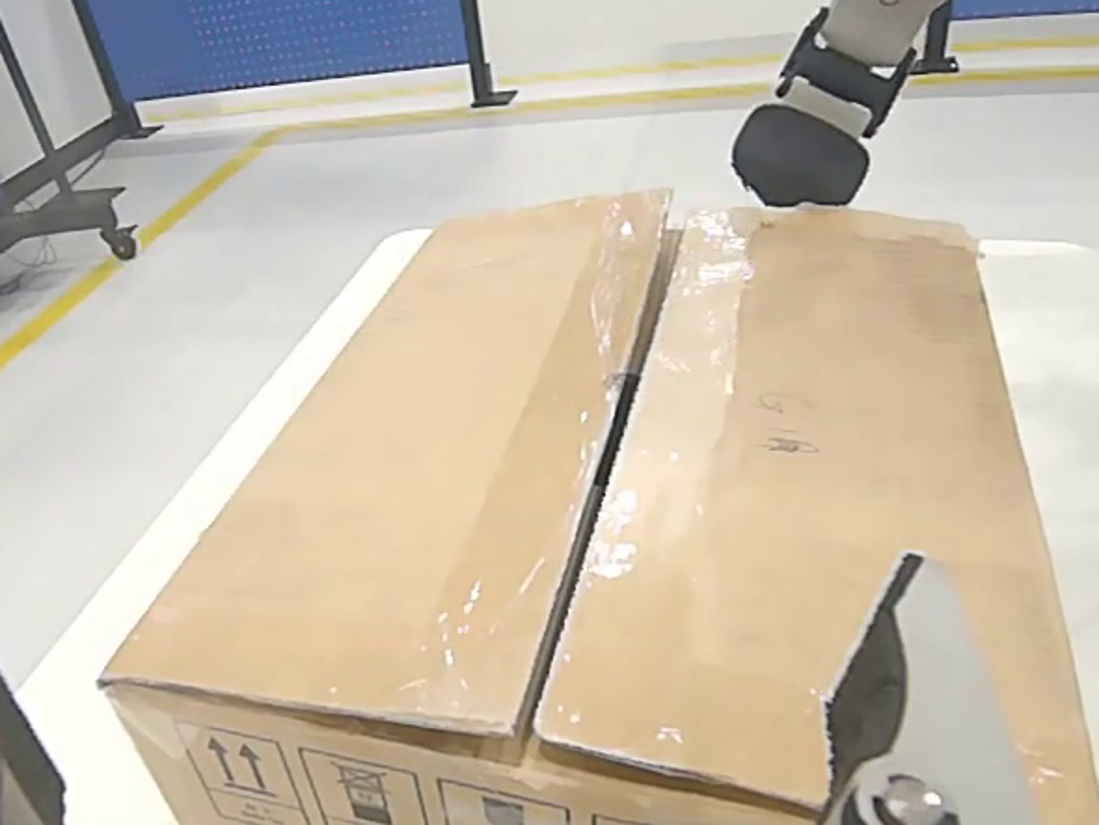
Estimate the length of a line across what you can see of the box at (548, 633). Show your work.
True span ~ 25.9 cm
Edge pixels: (130, 732), (1037, 518)
Span in the image = sqrt((1037 - 130)**2 + (732 - 518)**2) = 932 px
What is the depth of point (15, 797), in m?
0.09
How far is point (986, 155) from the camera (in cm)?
223.9
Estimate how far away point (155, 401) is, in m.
1.93
